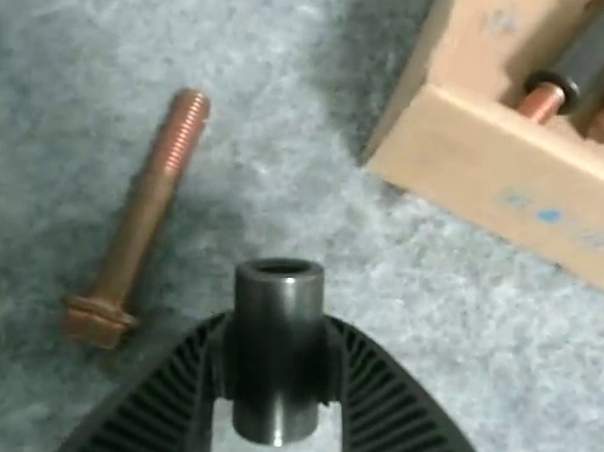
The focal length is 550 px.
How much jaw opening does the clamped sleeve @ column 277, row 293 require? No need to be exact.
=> 22 mm
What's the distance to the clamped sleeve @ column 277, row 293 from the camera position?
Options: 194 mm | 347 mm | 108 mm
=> 108 mm
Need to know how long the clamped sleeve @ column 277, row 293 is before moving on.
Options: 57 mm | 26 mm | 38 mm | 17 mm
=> 38 mm
